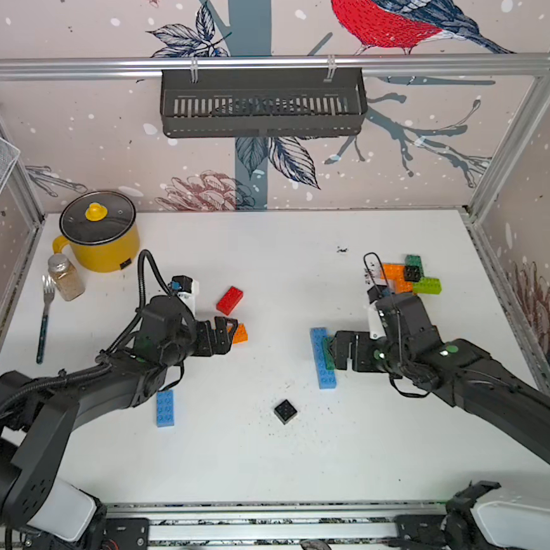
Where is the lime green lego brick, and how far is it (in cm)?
(426, 285), 103.3 cm
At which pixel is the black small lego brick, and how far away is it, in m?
(284, 411), 0.870 m
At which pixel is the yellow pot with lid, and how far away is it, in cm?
(98, 229), 111.1 cm
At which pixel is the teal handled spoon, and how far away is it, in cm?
(48, 287), 107.4 cm
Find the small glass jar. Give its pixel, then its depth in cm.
(68, 284), 102.0 cm
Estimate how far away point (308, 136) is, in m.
1.117
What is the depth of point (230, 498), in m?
0.795
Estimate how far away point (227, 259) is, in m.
1.136
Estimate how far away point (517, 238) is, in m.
1.097
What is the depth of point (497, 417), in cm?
53.9
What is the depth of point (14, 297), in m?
1.129
